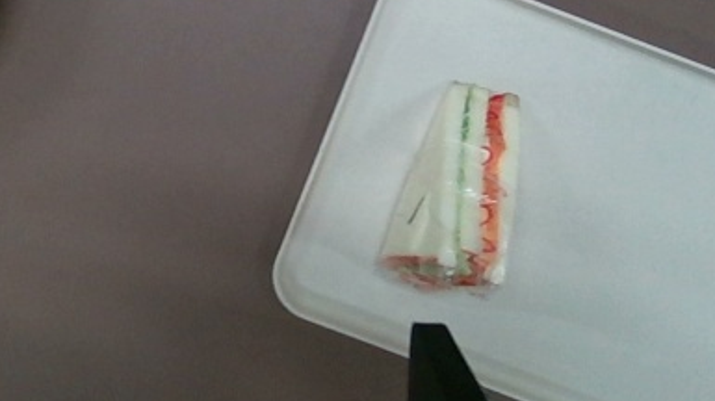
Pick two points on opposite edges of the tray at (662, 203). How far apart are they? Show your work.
Physical span: about 26.6 cm
Opposite edges: (516, 399), (650, 46)
Span in pixels = sqrt((650 - 516)^2 + (399 - 46)^2) = 378 px
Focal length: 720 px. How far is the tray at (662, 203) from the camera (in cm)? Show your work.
Depth = focal length * physical span / span in pixels = 720 * 26.6 / 378 = 50.7 cm
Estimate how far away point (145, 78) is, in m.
0.51
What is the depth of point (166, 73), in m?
0.51
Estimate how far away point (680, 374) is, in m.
0.51
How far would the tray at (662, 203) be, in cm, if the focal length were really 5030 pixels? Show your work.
Depth = focal length * physical span / span in pixels = 5030 * 26.6 / 378 = 354.0 cm
